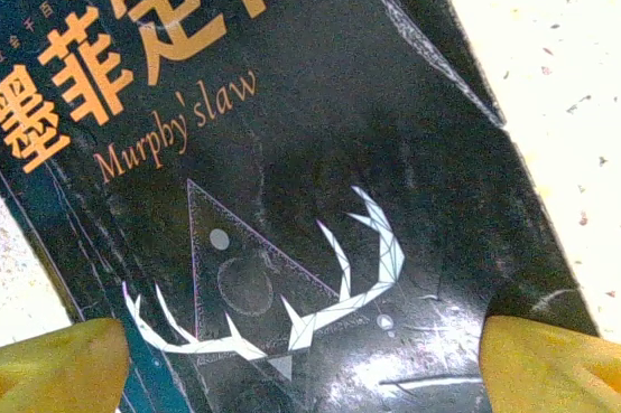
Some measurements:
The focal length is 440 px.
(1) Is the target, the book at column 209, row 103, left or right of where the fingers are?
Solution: left
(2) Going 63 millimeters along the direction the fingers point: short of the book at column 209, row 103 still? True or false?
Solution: false
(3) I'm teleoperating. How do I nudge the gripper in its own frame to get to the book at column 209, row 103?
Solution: left by 24 millimeters, up by 39 millimeters, forward by 41 millimeters
